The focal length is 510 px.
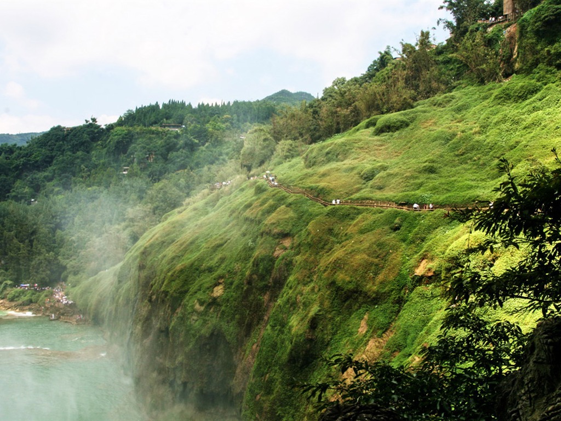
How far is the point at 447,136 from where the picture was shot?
43.8 meters

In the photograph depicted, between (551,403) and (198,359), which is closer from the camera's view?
(551,403)

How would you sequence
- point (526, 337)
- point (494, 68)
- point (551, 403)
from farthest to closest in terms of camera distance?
1. point (494, 68)
2. point (526, 337)
3. point (551, 403)

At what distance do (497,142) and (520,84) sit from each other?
8.10 metres

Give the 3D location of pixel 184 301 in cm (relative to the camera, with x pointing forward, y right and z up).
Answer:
(4331, -820, -778)

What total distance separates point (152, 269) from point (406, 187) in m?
30.3

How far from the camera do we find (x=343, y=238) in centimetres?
3344

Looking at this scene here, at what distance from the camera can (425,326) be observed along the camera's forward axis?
70.6ft

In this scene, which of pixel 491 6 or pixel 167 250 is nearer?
pixel 167 250

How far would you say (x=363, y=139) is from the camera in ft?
175

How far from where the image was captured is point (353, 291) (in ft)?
91.6

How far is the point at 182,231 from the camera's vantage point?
6062cm

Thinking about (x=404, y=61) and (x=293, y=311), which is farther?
(x=404, y=61)

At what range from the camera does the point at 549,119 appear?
115ft

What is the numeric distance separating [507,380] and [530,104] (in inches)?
1435

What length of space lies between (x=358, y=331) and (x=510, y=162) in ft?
50.4

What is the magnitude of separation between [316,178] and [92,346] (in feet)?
132

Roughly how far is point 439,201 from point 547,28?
977 inches

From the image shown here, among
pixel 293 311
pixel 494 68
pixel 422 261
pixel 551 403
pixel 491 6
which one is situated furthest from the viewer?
pixel 491 6

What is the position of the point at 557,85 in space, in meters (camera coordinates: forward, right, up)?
(38.28, 20.93, 9.40)

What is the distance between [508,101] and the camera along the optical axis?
42.8m

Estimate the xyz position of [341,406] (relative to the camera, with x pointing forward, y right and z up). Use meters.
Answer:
(7.23, 0.86, -2.79)

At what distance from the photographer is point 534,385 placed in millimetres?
6672
